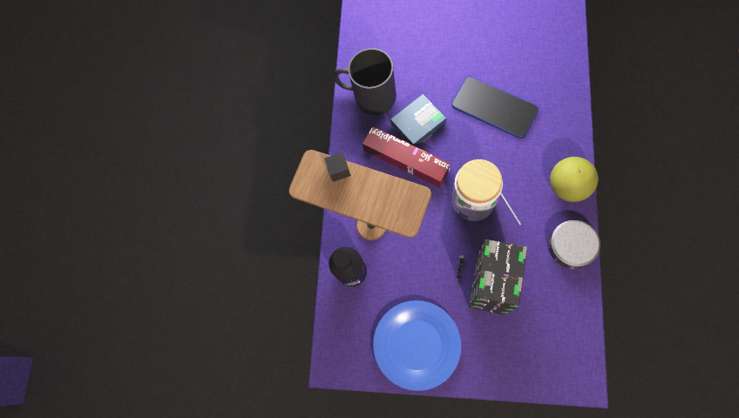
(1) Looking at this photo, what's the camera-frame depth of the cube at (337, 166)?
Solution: 829 mm
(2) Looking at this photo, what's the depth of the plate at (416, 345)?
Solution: 975 mm
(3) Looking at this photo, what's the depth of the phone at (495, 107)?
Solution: 1084 mm
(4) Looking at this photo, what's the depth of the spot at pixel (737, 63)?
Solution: 1813 mm
